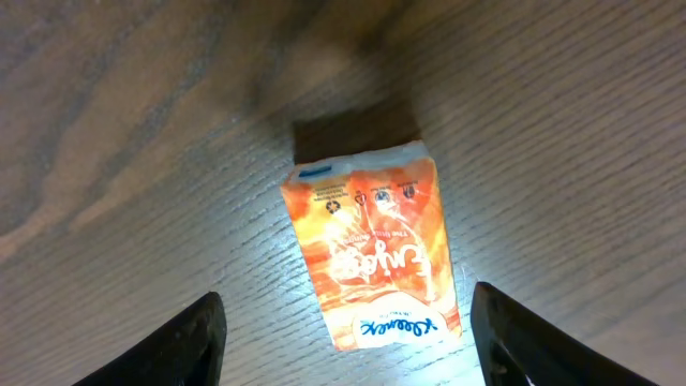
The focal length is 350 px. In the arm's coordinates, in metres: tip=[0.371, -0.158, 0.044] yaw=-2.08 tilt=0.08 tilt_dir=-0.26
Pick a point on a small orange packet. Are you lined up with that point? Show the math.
Small orange packet: at (360, 197)
Spot straight below the gripper: (341, 268)
Offset right in the picture ≈ 0.006 m
Offset up in the picture ≈ 0.026 m
Picture right, in the arm's axes = (cos(yaw), sin(yaw)) = (cos(-2.08), sin(-2.08)) = (-0.487, -0.873)
Picture up, in the arm's axes = (-sin(yaw), cos(yaw)) = (0.873, -0.487)
Move = offset right × picture right + offset up × picture up = 0.006 × (-0.487, -0.873) + 0.026 × (0.873, -0.487) = (0.020, -0.018) m
Target = tip + move = (0.371, -0.158) + (0.020, -0.018) = (0.391, -0.176) m
Distance to move = √(0.020² + (-0.018)²) = 0.027 m
Lined up (within 0.02 m)? 0.027 ≥ 0.02, so no
